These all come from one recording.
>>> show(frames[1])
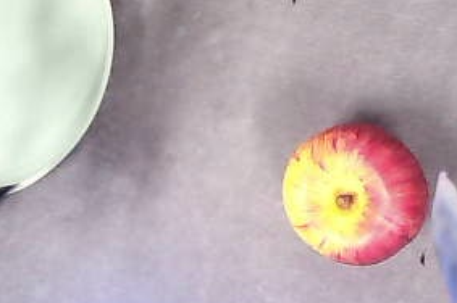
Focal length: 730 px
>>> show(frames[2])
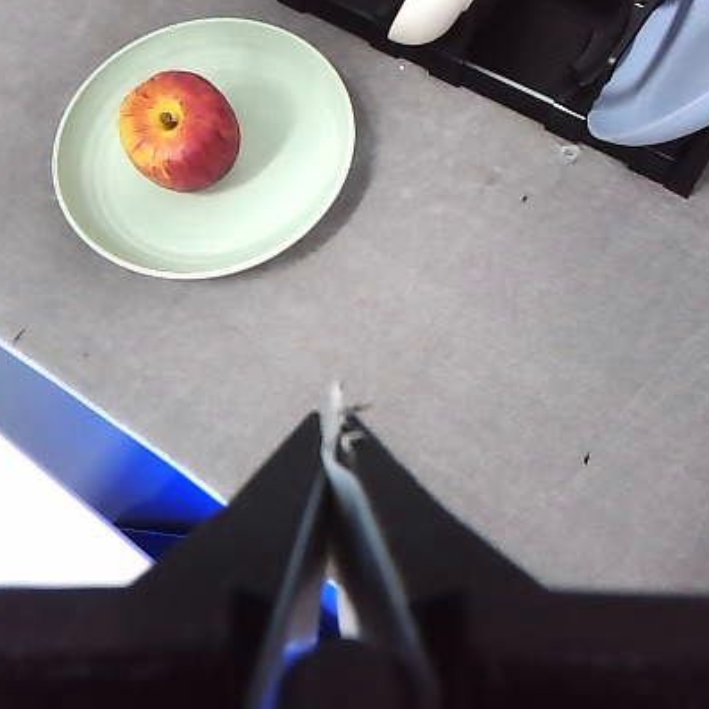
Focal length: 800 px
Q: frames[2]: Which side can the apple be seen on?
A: left
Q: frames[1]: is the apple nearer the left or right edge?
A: right
